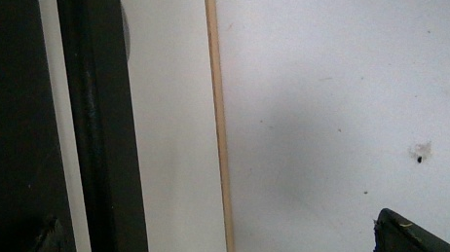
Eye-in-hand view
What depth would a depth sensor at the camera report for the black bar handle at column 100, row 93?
approx. 3.2 inches

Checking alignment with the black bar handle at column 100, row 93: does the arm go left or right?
left

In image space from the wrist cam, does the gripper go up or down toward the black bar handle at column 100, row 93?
up

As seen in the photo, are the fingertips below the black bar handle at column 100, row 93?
yes

